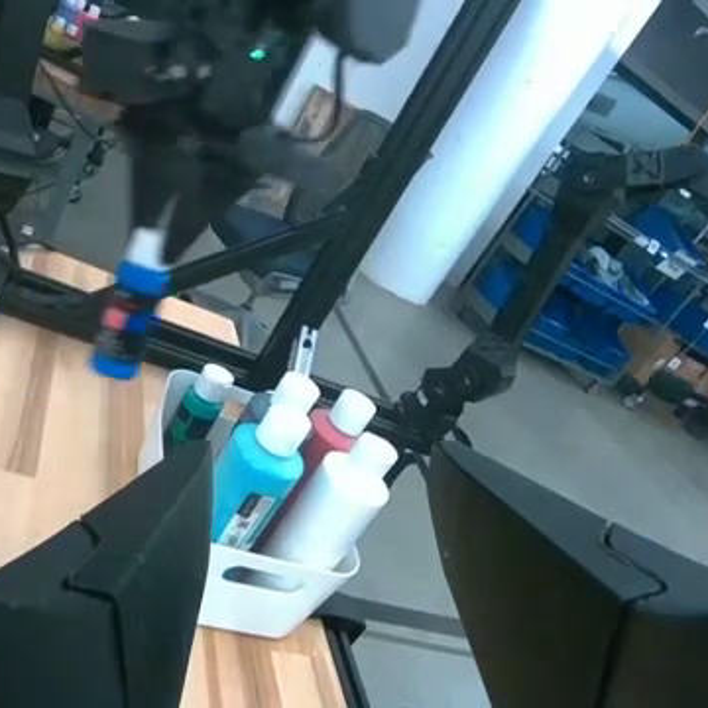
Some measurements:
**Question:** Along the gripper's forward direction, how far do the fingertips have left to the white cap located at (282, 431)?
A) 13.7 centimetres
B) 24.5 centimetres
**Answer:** B

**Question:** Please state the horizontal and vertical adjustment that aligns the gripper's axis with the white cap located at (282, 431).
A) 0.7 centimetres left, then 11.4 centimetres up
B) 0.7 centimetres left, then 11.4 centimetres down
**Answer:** B

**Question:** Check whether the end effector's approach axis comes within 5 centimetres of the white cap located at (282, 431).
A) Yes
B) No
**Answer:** B

